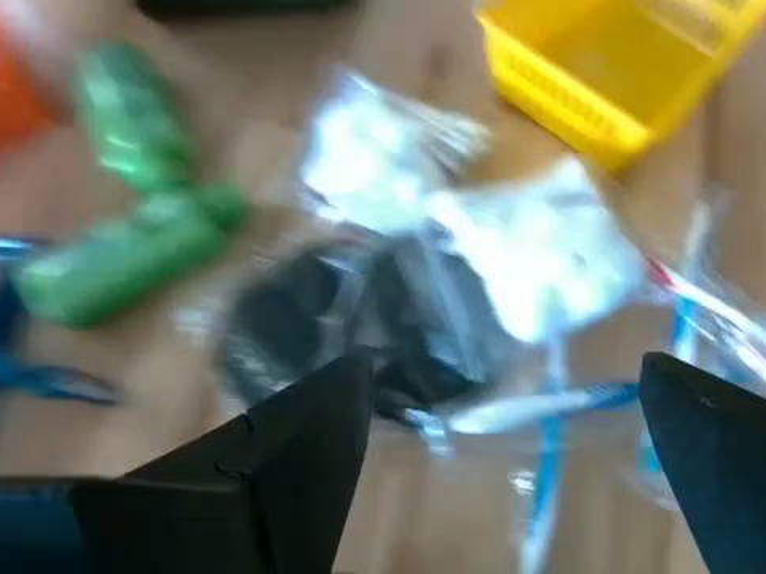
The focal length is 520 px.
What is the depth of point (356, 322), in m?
0.24
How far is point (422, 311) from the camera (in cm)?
23.9
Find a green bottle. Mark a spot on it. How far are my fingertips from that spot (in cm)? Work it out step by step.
Where the fingertips would meet: pixel (508, 381), depth ~ 11.0 cm
Green bottle: pixel (85, 281), depth ~ 23.0 cm
Forward = object depth - fingertip depth = 23.0 - 11.0 = 12.0 cm
Right of the fingertips ~ -17.9 cm
Down from the fingertips ~ -2.4 cm
Distance = sqrt(forward**2 + right**2 + down**2) = sqrt(12.0**2 + (-17.9)**2 + (-2.4)**2) = 21.7 cm
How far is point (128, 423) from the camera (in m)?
0.23
